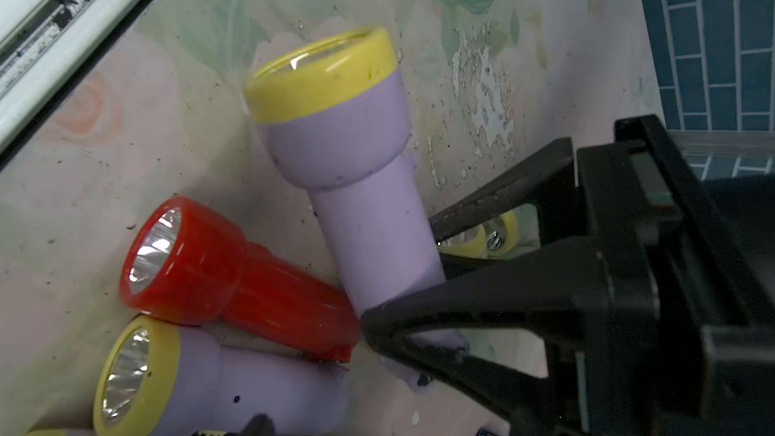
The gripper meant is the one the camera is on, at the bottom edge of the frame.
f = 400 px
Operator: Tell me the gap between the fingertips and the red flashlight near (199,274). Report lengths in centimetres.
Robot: roughly 10.1 cm
